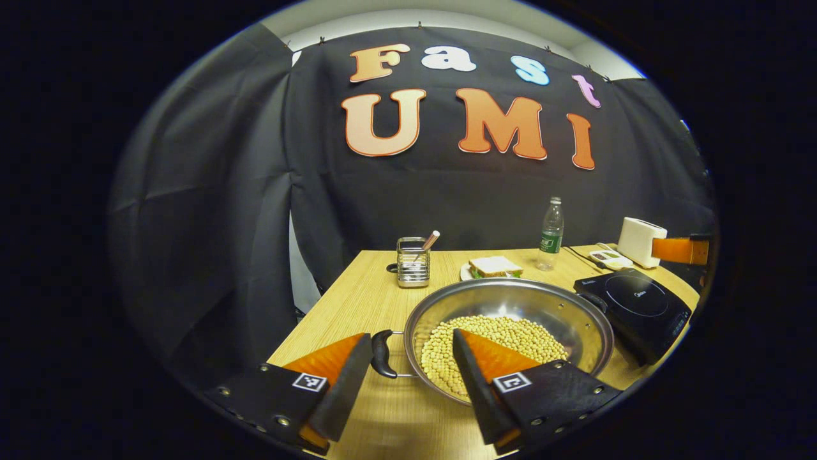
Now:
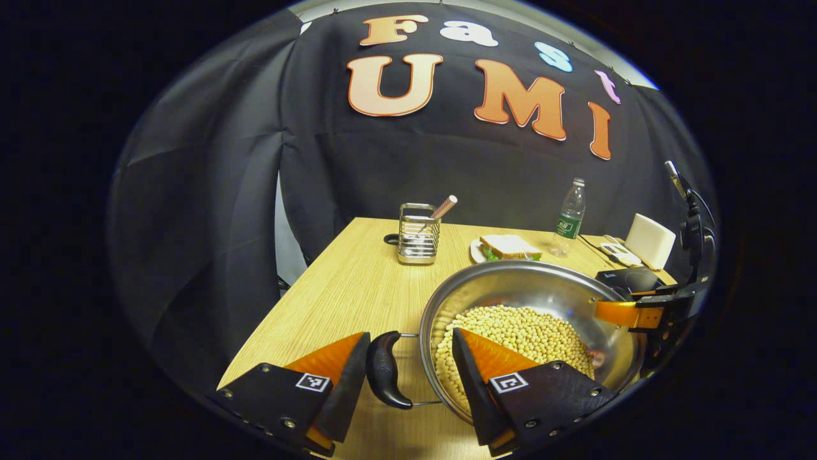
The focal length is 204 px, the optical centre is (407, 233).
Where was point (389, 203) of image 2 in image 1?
[391, 236]
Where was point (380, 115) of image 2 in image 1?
[375, 155]
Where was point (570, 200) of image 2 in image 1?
[550, 218]
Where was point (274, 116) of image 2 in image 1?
[281, 157]
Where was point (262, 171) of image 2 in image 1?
[275, 210]
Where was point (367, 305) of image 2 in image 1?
[373, 320]
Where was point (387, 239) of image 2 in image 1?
[389, 268]
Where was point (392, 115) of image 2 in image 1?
[387, 154]
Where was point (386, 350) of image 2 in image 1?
[382, 340]
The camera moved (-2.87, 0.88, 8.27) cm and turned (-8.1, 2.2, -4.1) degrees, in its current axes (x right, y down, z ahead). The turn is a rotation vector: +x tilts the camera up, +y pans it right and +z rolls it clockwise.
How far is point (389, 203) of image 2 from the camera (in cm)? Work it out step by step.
Match in image 1: (391, 236)
Lens distortion: small
Corrected for the turn = (391, 236) rotated by (8.1, -2.2, 4.1) degrees = (384, 206)
Shift in x = 384 - 389 = -5 px, too small to triangulate
Depth ≈ 68.1 cm
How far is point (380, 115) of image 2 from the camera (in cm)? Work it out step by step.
Match in image 1: (375, 155)
Lens distortion: too large to triangulate
Depth ≈ 54.4 cm
